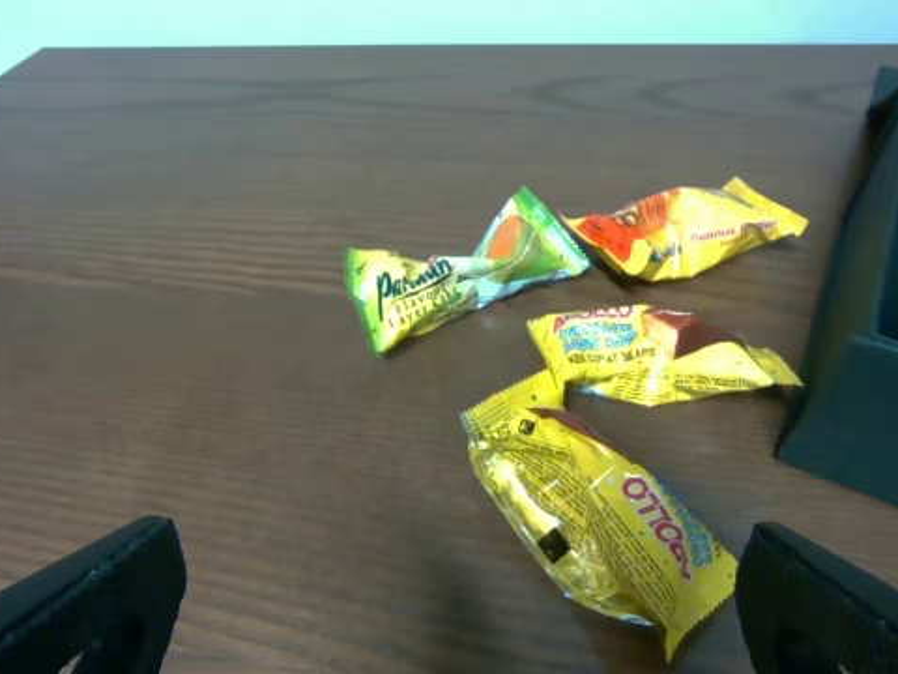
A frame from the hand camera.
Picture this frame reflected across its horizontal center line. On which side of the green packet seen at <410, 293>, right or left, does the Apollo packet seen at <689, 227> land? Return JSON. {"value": "right"}
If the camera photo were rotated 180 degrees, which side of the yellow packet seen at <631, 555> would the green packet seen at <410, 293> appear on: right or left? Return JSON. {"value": "right"}
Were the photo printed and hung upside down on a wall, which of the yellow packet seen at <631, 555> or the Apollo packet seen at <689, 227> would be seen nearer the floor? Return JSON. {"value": "the Apollo packet"}
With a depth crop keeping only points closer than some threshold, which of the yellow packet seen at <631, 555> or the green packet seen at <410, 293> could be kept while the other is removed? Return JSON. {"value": "the yellow packet"}
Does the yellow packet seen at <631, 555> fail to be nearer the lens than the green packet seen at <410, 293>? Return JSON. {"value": "no"}
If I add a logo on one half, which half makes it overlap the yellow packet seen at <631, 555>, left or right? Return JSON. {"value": "right"}
